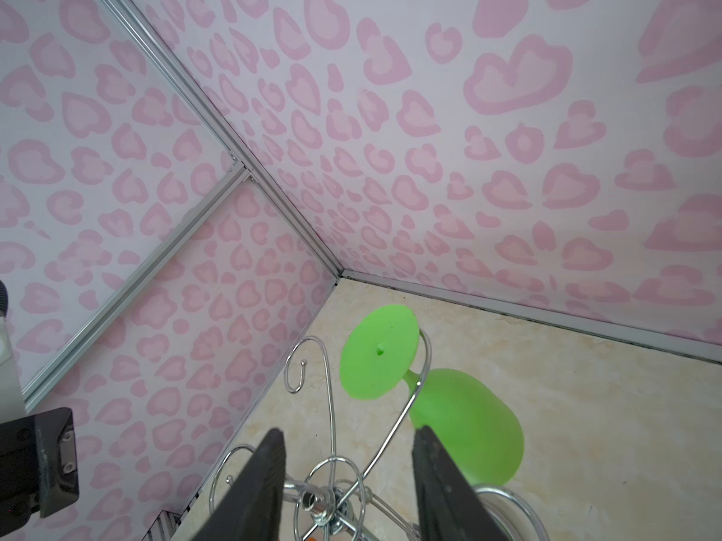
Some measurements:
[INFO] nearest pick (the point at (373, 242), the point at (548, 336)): point at (548, 336)
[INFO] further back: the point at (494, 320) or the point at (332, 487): point at (494, 320)
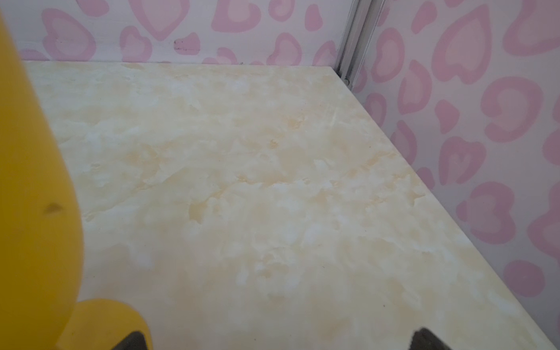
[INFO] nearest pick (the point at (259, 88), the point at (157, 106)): point at (157, 106)
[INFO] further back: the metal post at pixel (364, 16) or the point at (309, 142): metal post at pixel (364, 16)
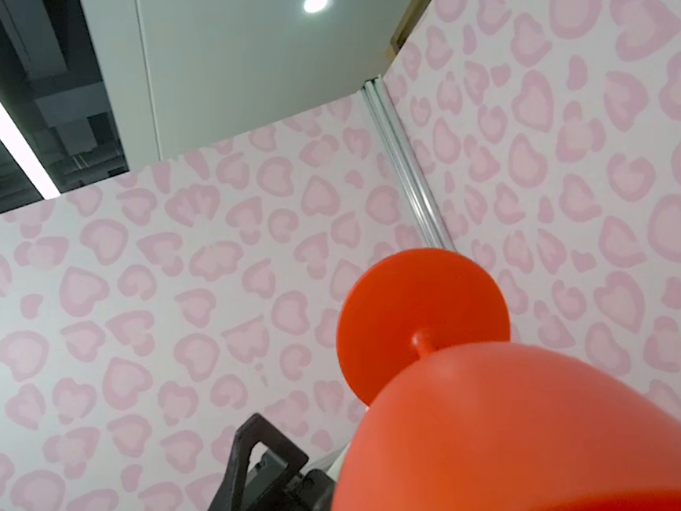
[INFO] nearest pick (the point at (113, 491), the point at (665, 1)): point at (665, 1)
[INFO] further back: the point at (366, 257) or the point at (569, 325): point at (366, 257)
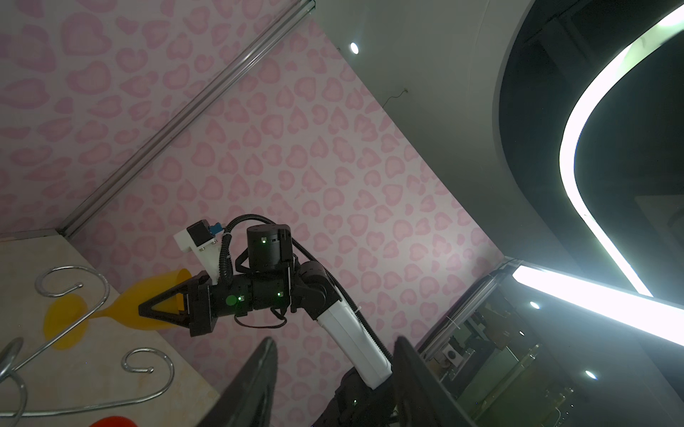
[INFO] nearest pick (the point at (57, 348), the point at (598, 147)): point at (57, 348)
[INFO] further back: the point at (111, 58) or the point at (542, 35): point at (542, 35)
